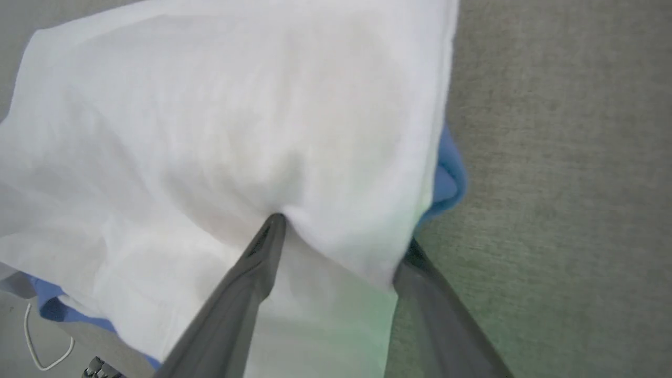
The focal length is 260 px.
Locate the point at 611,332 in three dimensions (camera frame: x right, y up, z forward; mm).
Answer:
(93, -48, 80)

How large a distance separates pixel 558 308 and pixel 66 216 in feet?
0.919

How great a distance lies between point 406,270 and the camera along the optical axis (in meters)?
0.081

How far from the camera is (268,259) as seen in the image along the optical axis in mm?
86

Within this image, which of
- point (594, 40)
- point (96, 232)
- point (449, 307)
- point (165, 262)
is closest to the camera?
point (449, 307)

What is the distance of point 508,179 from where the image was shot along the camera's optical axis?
9.5cm

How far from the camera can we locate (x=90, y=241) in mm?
170

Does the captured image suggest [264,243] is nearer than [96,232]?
Yes

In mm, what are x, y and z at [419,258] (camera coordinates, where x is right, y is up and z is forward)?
(28, -22, 83)

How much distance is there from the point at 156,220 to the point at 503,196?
0.577 feet

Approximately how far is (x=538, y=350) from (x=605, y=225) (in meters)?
0.049

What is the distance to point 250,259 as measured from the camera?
0.083m

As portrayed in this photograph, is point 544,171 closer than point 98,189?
Yes

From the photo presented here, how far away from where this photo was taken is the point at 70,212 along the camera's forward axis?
0.173 meters

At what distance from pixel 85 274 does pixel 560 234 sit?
259 millimetres

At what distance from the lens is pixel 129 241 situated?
16.0cm

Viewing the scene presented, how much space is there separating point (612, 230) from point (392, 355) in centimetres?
9.1

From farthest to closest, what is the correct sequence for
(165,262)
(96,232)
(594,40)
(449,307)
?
1. (96,232)
2. (165,262)
3. (594,40)
4. (449,307)

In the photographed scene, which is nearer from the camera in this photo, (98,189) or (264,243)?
(264,243)

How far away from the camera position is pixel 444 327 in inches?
2.47

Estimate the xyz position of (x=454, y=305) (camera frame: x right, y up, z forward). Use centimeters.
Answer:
(3.1, -3.0, 6.6)

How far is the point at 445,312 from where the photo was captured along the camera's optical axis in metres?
0.065

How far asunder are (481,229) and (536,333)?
0.039 m
